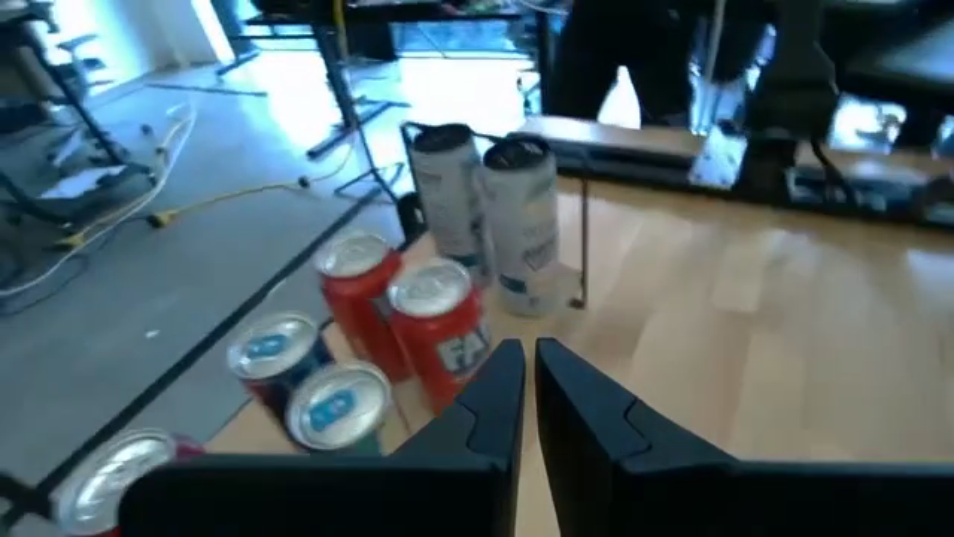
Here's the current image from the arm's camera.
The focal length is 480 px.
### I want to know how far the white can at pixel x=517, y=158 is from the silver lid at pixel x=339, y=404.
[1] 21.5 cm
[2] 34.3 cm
[1] 21.5 cm

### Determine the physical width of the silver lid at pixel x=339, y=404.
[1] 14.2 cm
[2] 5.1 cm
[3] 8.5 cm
[2] 5.1 cm

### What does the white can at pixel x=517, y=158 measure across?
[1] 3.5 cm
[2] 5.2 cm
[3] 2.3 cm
[2] 5.2 cm

